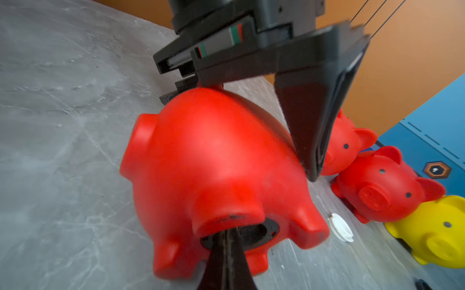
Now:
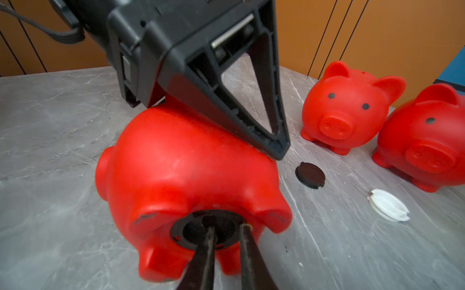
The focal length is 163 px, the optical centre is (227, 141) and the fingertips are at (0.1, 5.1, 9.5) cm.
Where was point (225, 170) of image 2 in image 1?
[290, 184]
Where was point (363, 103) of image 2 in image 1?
[345, 143]
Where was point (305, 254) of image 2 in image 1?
[286, 259]
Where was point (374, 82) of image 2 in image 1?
[356, 129]
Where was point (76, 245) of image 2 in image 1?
[53, 213]
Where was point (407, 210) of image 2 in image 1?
[352, 234]
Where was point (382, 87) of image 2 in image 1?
[360, 135]
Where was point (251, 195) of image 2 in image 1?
[303, 212]
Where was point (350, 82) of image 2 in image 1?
[340, 122]
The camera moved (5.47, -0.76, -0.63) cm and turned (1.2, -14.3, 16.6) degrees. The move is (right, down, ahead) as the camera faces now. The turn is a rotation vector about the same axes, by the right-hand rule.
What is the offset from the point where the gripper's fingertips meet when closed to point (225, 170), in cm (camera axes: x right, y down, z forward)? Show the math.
Same point in image 1: (290, 184)
Lens distortion: small
Corrected for the turn = (290, 184) rotated by (-1.2, 14.3, -16.6) degrees = (356, 165)
Disparity in x = 356 − 225 = 131 px
Pixels from centre = 356 − 227 = 129 px
Depth = (focal length × move right − pixels from centre × move ahead) / disparity = (163 × 5.47 − 129 × (-0.63)) / 131 = (891.61 − (-81.27)) / 131 = 972.88 / 131 = 7.4 cm
Right of the camera = (x − centre x) × depth / focal length = (225 − 227) × 7.4 / 163 = -0.1 cm
Down from the camera = (y − centre y) × depth / focal length = (170 − 141) × 7.4 / 163 = 1.3 cm
From the fingertips = (right, down, depth) − fingertips = (-0.1, 1.3, 7.4) − (0.1, 5.1, 9.5) = (-0.2, -3.8, -2.1) cm
Between the fingers? no
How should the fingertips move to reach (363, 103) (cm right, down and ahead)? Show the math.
Same point in image 1: (345, 143)
Lens distortion: small
Corrected for the turn = (345, 143) rotated by (-1.2, 14.3, -16.6) degrees = (416, 98)
Disparity in x = 416 − 363 = 53 px
Pixels from centre = 416 − 227 = 189 px
Depth = (focal length × move right − pixels from centre × move ahead) / disparity = (163 × 5.47 − 189 × (-0.63)) / 53 = (891.61 − (-119.07)) / 53 = 1010.68 / 53 = 19.1 cm
Right of the camera ≈ 16.0 cm
Down from the camera ≈ -4.2 cm
From the fingertips = (right, down, depth) − fingertips = (16.0, -4.2, 19.1) − (0.1, 5.1, 9.5) = (15.9, -9.3, 9.6) cm
Between the fingers? no
